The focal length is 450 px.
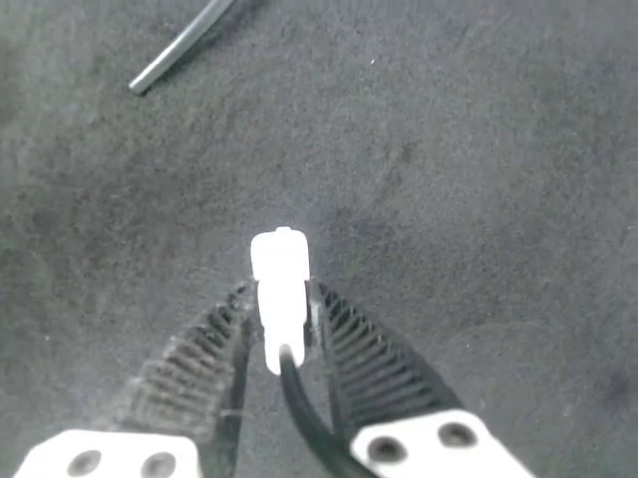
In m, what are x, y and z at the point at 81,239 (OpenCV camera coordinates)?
(-0.075, 0.002, 0.146)

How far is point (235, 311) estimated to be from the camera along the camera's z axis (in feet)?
0.375

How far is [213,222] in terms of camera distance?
0.490ft

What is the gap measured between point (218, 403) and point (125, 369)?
8.5 cm

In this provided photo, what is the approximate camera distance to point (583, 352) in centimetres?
17.2

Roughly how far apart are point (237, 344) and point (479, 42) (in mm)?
122

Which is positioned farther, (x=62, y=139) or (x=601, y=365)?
(x=601, y=365)

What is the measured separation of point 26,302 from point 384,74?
13.8cm

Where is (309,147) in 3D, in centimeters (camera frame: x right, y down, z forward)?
(-0.1, -2.8, 14.8)

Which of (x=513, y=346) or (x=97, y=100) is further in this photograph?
(x=513, y=346)

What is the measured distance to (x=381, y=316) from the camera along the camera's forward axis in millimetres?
161

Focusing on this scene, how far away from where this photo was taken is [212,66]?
5.55 inches

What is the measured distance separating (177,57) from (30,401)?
0.409 ft

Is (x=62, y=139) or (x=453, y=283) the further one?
(x=453, y=283)

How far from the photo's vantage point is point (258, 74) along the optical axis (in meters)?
0.143

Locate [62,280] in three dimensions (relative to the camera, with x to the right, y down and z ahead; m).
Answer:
(-0.082, 0.016, 0.148)

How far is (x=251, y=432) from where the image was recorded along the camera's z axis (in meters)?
0.164

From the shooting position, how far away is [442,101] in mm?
150

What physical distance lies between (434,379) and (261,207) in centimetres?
8.2

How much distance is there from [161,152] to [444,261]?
0.334ft

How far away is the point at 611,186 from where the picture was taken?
0.162 meters
